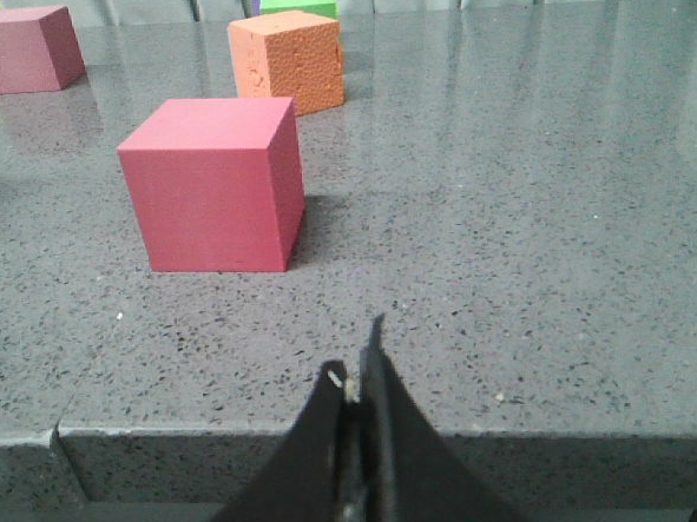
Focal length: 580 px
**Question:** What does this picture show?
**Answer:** Several colored blocks, including pinkish-red, orange and green ones, sit on a speckled gray stone-like surface, with a dark gripper at the bottom of the view.

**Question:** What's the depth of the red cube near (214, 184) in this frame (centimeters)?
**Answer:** About 23.7 cm.

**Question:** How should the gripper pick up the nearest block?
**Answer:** Open the jaws around two opposite sides of the block, close them gently, and lift straight up.

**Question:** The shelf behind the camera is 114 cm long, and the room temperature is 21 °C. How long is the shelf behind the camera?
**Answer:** 114 cm

